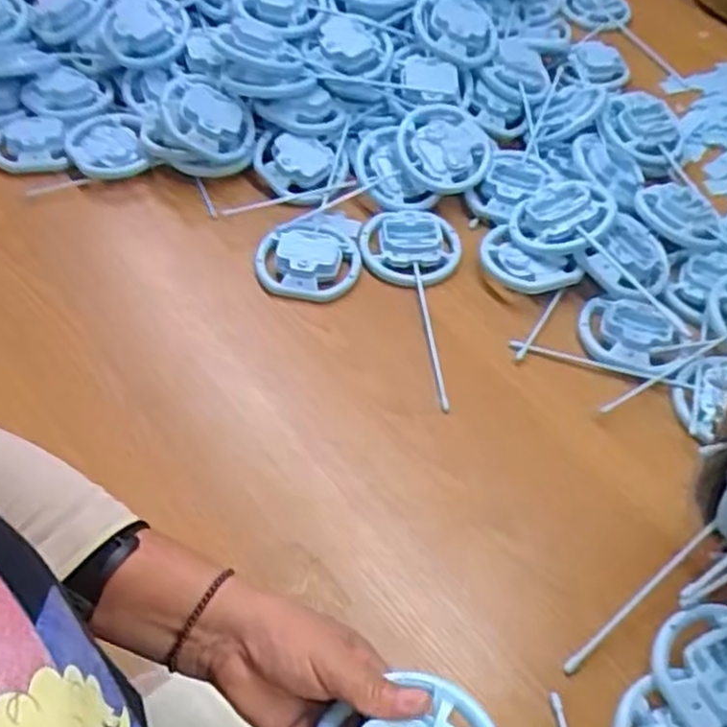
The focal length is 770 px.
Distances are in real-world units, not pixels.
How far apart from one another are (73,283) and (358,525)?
0.396m

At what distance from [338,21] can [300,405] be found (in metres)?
0.538

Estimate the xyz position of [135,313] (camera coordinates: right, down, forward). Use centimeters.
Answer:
(-22.7, -5.0, 76.0)

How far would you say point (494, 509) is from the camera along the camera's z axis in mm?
650

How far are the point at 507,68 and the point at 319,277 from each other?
433 mm

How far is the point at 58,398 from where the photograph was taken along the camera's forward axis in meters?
0.696

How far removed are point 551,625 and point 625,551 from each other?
9.4 cm

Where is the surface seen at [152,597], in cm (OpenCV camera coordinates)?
(-11.4, 12.6, 41.3)

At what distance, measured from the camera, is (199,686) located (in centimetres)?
51.7

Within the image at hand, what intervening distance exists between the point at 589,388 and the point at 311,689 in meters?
0.440

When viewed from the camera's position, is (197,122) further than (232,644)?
Yes

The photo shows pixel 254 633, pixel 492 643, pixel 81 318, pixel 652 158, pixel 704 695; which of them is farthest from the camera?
pixel 652 158

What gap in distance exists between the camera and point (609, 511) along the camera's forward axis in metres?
0.648

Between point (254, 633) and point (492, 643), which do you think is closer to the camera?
point (254, 633)

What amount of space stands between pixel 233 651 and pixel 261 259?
1.557 ft

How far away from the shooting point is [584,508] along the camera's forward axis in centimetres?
65.1

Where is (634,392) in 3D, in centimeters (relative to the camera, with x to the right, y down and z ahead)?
(25.3, 2.7, 71.9)

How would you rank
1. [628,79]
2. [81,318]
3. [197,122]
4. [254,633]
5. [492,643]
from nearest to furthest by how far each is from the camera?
[254,633] → [492,643] → [81,318] → [197,122] → [628,79]

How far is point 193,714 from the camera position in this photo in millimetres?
509

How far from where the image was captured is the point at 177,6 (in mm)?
937

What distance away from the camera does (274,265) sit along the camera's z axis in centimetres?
79.5

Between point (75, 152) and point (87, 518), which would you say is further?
point (75, 152)

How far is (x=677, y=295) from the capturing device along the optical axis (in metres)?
0.814
